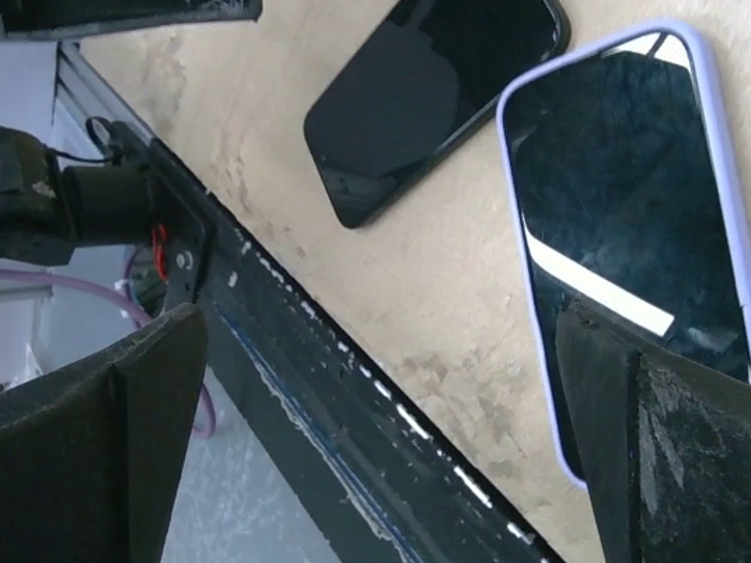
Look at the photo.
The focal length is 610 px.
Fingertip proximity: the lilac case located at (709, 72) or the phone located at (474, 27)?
The closer one is the lilac case.
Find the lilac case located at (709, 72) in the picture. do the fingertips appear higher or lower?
The fingertips are lower in the picture.
